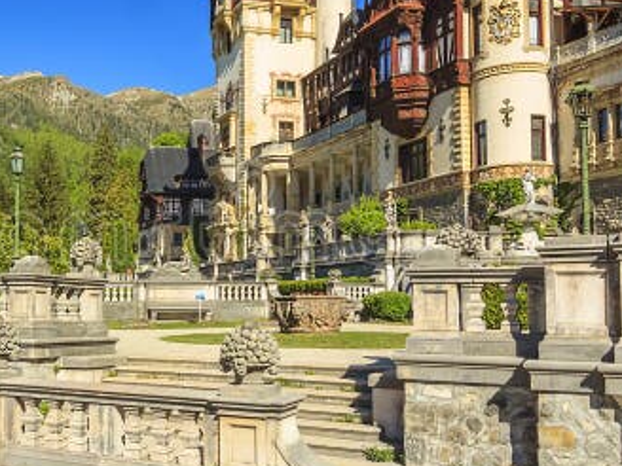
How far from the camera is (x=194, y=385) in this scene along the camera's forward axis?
13.1 metres

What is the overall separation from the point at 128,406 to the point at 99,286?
6.36 metres

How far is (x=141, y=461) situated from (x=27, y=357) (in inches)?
215

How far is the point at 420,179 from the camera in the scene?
47.7 meters

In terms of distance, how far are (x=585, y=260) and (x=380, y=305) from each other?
17764 millimetres

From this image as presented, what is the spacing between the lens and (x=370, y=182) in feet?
178

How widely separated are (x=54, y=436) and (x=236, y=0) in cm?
6386

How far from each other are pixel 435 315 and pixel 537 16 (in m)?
35.4

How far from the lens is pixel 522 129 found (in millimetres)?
42193

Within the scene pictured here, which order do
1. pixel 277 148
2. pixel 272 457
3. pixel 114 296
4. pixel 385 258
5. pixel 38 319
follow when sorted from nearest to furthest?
pixel 272 457 < pixel 38 319 < pixel 114 296 < pixel 385 258 < pixel 277 148

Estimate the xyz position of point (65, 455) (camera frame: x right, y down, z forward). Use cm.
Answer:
(-294, 269, 923)

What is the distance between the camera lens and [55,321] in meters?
14.1

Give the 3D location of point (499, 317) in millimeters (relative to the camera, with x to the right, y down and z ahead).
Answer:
(2353, 1091, 11218)

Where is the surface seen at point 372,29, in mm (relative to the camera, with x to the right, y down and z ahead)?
(3478, -12415, 49988)

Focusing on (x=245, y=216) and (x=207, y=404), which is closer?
(x=207, y=404)

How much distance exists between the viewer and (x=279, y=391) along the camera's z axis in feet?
28.1

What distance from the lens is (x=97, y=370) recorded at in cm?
1378

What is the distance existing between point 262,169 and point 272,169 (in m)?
0.82

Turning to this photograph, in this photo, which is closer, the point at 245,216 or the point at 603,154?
the point at 603,154

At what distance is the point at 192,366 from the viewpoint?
553 inches

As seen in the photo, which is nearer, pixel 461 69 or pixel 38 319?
pixel 38 319

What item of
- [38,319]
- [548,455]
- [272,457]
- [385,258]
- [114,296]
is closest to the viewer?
[272,457]

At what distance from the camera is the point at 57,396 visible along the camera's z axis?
9.52 m
